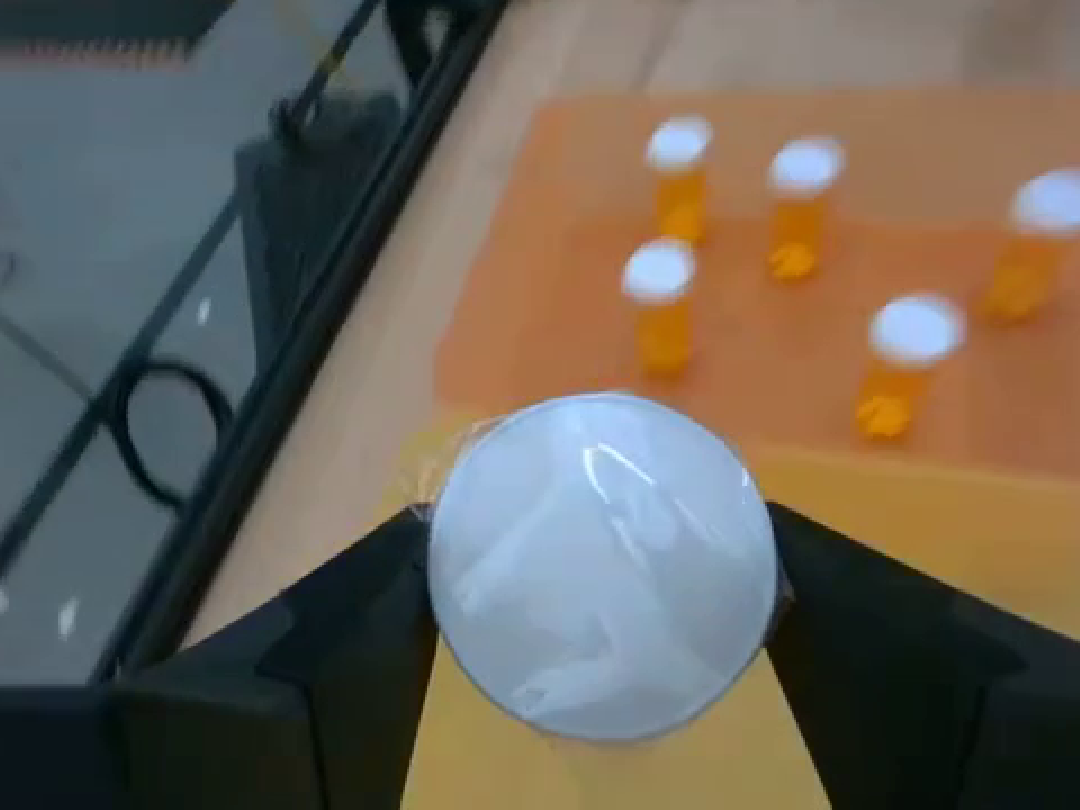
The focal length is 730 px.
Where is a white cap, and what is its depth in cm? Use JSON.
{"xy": [919, 325], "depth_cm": 24.6}
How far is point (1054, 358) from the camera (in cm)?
29.7
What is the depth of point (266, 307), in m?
0.818
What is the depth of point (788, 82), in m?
0.423
